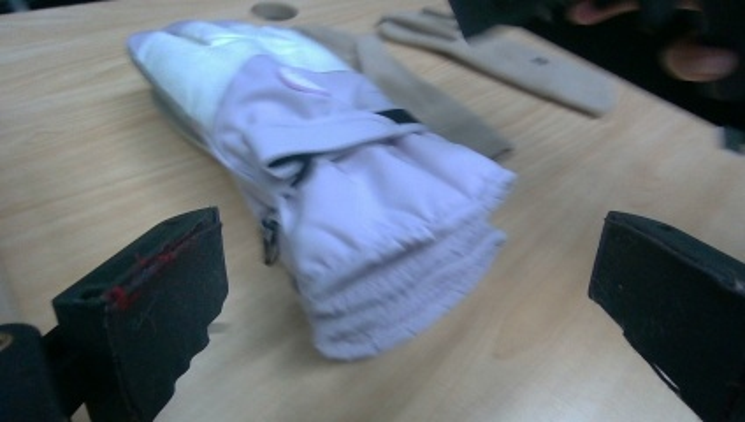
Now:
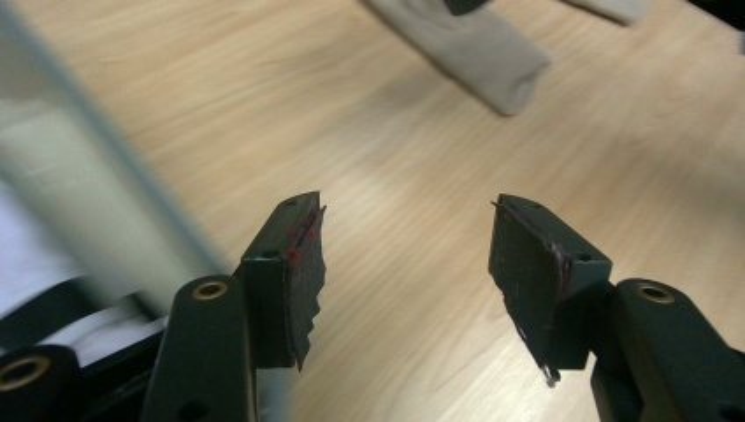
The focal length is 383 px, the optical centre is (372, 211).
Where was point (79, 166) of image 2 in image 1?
out of view
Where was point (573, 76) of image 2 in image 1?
[539, 163]
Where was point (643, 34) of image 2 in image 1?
[614, 126]
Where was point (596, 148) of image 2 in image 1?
[564, 238]
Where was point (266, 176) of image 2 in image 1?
hidden
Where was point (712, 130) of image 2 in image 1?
[697, 223]
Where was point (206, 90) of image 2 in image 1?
[138, 163]
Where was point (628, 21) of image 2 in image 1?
[597, 113]
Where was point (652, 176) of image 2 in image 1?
hidden
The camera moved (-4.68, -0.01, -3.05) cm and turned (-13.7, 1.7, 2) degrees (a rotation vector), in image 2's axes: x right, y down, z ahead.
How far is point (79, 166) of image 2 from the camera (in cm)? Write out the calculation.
Match in image 1: out of view, so can't triangulate
Depth ~ 21.2 cm
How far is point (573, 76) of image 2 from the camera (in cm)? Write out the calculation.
Match in image 1: (539, 163)
Lens distortion: small
Without the rotation = (539, 163) rotated by (13.7, -1.7, -2) degrees = (532, 60)
Shift in x = 532 - 573 = -41 px
Pixels from centre = 532 - 372 = 160 px
Depth = (focal length * move right - pixels from centre * move ahead) / shift = (383 * (-4.68) - 160 * (-3.05)) / (-41) = (-1792.44 - (-488)) / (-41) = -1304.44 / (-41) = 31.8 cm
